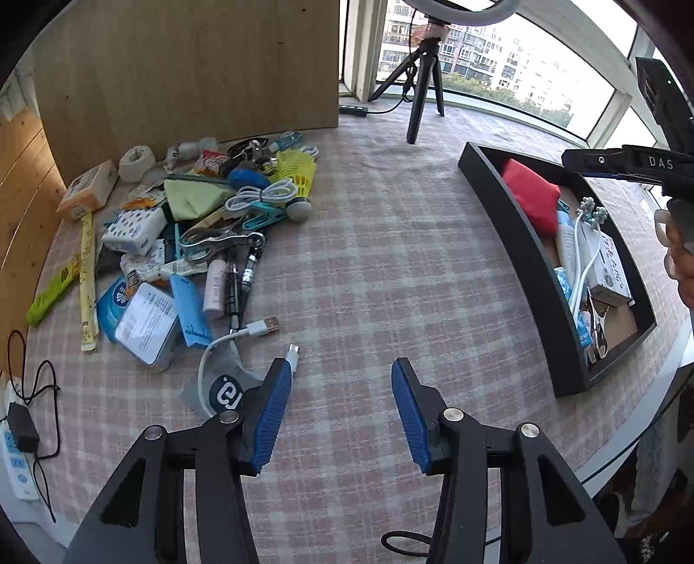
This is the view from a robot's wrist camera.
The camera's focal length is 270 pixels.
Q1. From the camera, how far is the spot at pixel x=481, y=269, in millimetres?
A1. about 266 mm

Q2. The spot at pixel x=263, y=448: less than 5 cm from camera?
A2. no

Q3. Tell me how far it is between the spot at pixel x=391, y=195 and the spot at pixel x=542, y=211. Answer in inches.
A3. about 8.3 in

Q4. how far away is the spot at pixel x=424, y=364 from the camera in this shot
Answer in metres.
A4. about 0.220 m

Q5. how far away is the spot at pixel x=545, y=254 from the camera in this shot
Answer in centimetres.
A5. about 22.5 cm

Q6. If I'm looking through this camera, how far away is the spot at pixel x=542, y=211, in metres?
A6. about 0.268 m

